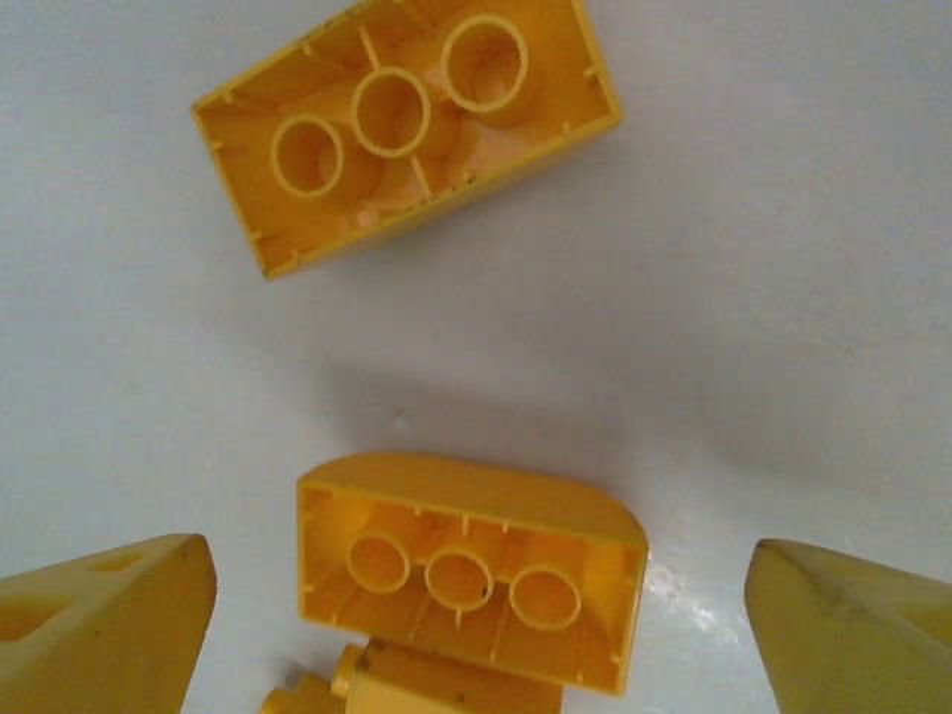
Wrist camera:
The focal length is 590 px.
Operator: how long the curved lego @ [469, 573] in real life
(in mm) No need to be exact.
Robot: 62
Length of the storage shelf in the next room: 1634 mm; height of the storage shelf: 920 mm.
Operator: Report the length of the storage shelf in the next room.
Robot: The storage shelf in the next room is 1634 mm long.
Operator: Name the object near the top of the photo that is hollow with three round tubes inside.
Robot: An upside-down toy building brick
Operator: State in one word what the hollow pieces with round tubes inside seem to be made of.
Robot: Plastic
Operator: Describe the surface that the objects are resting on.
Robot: The objects are on a smooth, pale grey-white surface.
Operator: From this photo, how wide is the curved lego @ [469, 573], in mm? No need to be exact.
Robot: 36
